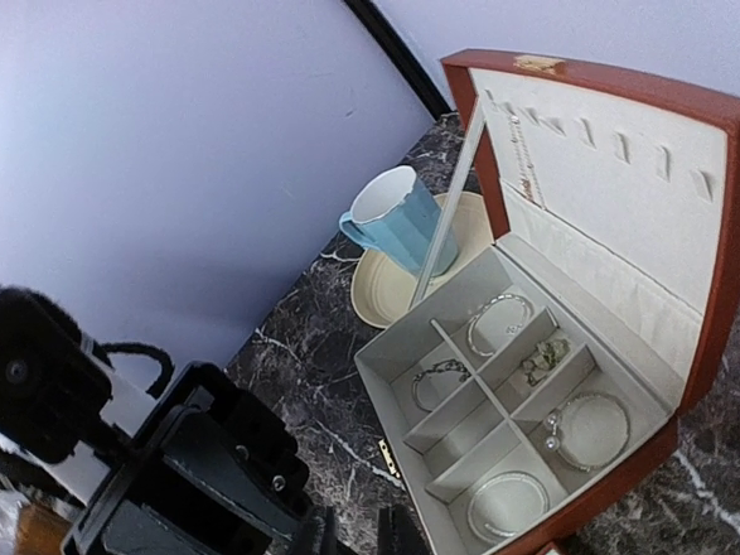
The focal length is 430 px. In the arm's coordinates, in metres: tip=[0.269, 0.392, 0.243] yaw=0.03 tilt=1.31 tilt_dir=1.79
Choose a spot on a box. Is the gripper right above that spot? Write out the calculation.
Box: at (620, 175)
Spot straight below the gripper: (356, 523)
Gap right in the image ~ 0.123 m
Gap up in the image ~ 0.150 m
Image right, in the arm's axes = (cos(yaw), sin(yaw)) = (cos(0.03), sin(0.03)) = (1.000, 0.030)
Image up, in the arm's axes = (-sin(yaw), cos(yaw)) = (-0.030, 1.000)
Move = gap right * image right + gap up * image up = 0.123 * (1.000, 0.030) + 0.150 * (-0.030, 1.000) = (0.118, 0.154) m
Target = tip + move = (0.269, 0.392) + (0.118, 0.154) = (0.387, 0.546) m
Distance to move = sqrt(0.118**2 + 0.154**2) = 0.194 m
Lined up (within 0.02 m)? 0.194 >= 0.02, so no
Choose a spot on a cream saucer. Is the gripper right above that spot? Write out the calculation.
Cream saucer: at (382, 289)
Spot straight below the gripper: (356, 523)
Gap right in the image ~ -0.122 m (as if seen from straight overhead; perspective puts the point's pixel right of the landing spot)
Gap up in the image ~ 0.359 m
Image right, in the arm's axes = (cos(yaw), sin(yaw)) = (cos(0.03), sin(0.03)) = (1.000, 0.030)
Image up, in the arm's axes = (-sin(yaw), cos(yaw)) = (-0.030, 1.000)
Move = gap right * image right + gap up * image up = -0.122 * (1.000, 0.030) + 0.359 * (-0.030, 1.000) = (-0.133, 0.355) m
Target = tip + move = (0.269, 0.392) + (-0.133, 0.355) = (0.136, 0.747) m
Distance to move = sqrt((-0.133)**2 + 0.355**2) = 0.379 m
Lined up (within 0.02 m)? 0.379 >= 0.02, so no
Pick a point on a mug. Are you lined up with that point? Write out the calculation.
Mug: at (393, 217)
Spot straight below the gripper: (356, 523)
Gap right in the image ~ -0.042 m (as if seen from straight overhead; perspective puts the point's pixel right of the landing spot)
Gap up in the image ~ 0.320 m
Image right, in the arm's axes = (cos(yaw), sin(yaw)) = (cos(0.03), sin(0.03)) = (1.000, 0.030)
Image up, in the arm's axes = (-sin(yaw), cos(yaw)) = (-0.030, 1.000)
Move = gap right * image right + gap up * image up = -0.042 * (1.000, 0.030) + 0.320 * (-0.030, 1.000) = (-0.052, 0.319) m
Target = tip + move = (0.269, 0.392) + (-0.052, 0.319) = (0.217, 0.711) m
Distance to move = sqrt((-0.052)**2 + 0.319**2) = 0.323 m
Lined up (within 0.02 m)? 0.323 >= 0.02, so no
